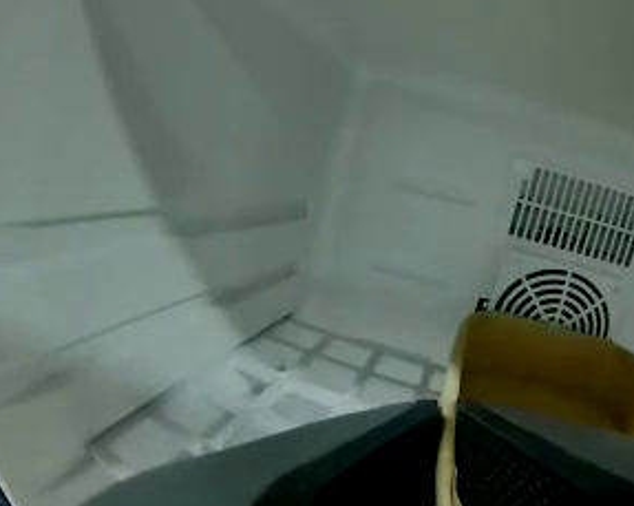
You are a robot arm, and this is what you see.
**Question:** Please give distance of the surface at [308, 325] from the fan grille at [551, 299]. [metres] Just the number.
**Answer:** 0.172

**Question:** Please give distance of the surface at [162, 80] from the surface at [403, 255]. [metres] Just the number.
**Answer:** 0.171

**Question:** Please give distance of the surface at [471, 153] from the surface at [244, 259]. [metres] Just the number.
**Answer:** 0.151

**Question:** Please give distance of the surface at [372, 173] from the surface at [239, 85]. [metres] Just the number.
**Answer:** 0.112

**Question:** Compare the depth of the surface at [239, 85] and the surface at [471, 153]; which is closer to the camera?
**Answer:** surface at [239, 85]

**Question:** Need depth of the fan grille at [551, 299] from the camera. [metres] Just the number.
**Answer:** 0.176

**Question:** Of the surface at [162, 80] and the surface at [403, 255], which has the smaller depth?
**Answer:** surface at [162, 80]

